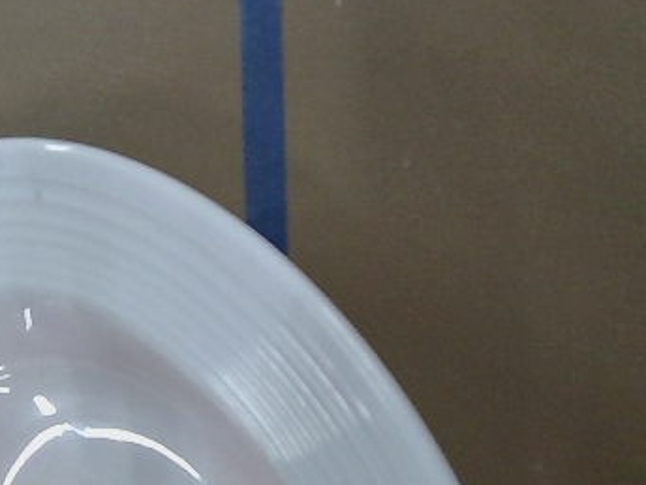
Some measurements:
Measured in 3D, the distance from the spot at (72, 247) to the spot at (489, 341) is 78 mm.
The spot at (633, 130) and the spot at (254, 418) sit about 75 mm from each other.
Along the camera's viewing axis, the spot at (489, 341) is 154 mm out.
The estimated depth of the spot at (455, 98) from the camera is 157 mm.
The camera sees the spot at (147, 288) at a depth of 151 mm.
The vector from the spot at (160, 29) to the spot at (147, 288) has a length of 67 mm.
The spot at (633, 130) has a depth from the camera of 143 mm.
